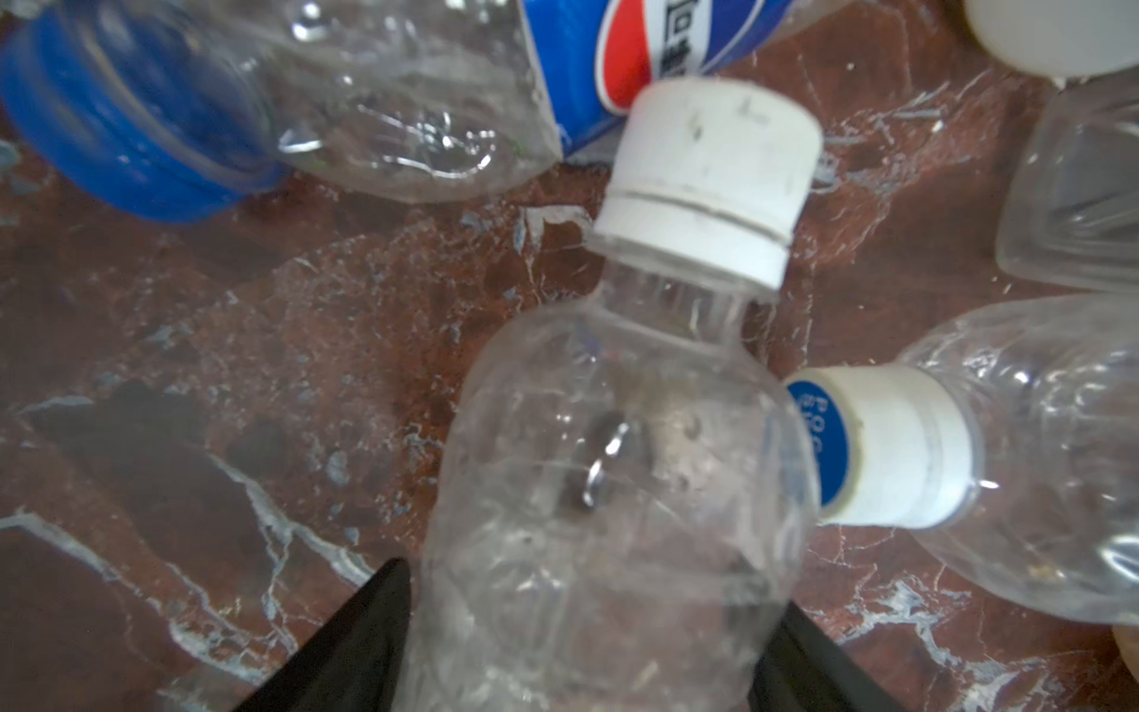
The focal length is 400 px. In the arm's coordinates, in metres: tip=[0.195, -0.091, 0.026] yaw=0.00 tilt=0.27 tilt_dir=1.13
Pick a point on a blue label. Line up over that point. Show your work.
Blue label: at (816, 404)
Spot straight below the gripper: (554, 525)
Error right in the picture ≈ 0.051 m
Error up in the picture ≈ 0.043 m
Picture right, in the arm's axes = (cos(yaw), sin(yaw)) = (cos(0.00), sin(0.00)) = (1.000, 0.000)
Picture up, in the arm's axes = (-sin(yaw), cos(yaw)) = (0.000, 1.000)
Move = error right · picture right + error up · picture up = 0.051 · (1.000, 0.000) + 0.043 · (0.000, 1.000) = (0.051, 0.043) m
Goal = tip + move = (0.195, -0.091) + (0.051, 0.043) = (0.246, -0.048) m
Distance to move = √(0.051² + 0.043²) = 0.067 m
Already lined up (within 0.02 m)? 0.067 ≥ 0.02, so no
